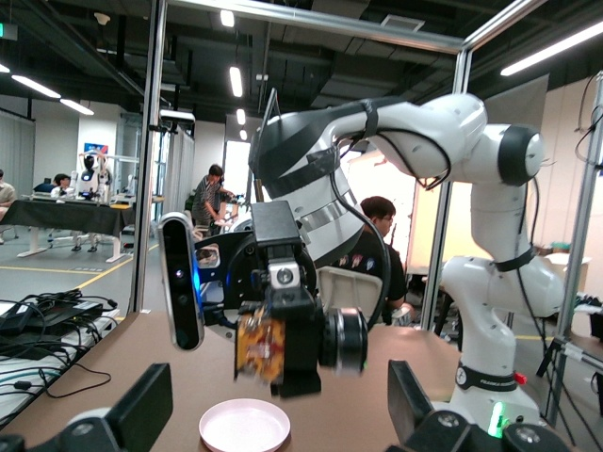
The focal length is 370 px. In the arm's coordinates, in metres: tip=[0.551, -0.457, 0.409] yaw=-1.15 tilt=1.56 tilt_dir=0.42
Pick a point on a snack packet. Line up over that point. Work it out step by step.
Snack packet: pixel (261, 344)
Going straight down, the gripper lands: below the image
Error right in the image ~ -0.017 m
Error up in the image ~ 0.080 m
Image right, in the arm's axes = (cos(yaw), sin(yaw)) = (cos(-1.15), sin(-1.15)) = (0.408, -0.913)
Image up, in the arm's axes = (-sin(yaw), cos(yaw)) = (0.913, 0.408)
Move = error right * image right + error up * image up = -0.017 * (0.408, -0.913) + 0.080 * (0.913, 0.408) = (0.066, 0.048) m
New position = tip + move = (0.551, -0.457) + (0.066, 0.048) = (0.617, -0.409) m
Distance to move = sqrt(0.066**2 + 0.048**2) = 0.082 m
Already lined up (within 0.02 m)? 0.082 >= 0.02, so no
